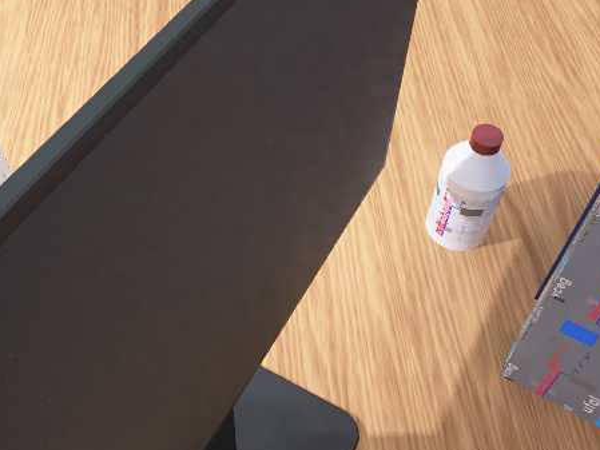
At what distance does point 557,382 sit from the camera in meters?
0.675

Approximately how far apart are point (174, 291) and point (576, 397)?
47.7cm

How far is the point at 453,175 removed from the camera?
0.725 m

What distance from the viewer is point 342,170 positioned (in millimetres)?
531

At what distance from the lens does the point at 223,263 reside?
0.379m

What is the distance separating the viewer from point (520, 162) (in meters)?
0.881

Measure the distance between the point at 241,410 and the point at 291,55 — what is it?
418 mm

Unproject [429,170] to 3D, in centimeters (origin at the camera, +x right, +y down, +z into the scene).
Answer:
(15.2, -6.5, 86.8)

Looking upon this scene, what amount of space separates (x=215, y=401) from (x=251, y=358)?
50 mm

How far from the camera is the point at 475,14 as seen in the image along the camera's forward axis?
104.7 cm

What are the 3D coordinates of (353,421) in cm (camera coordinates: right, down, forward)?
(4.8, 17.9, 67.3)

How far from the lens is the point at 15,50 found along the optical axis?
0.968 m

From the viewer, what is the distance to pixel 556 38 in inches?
40.19
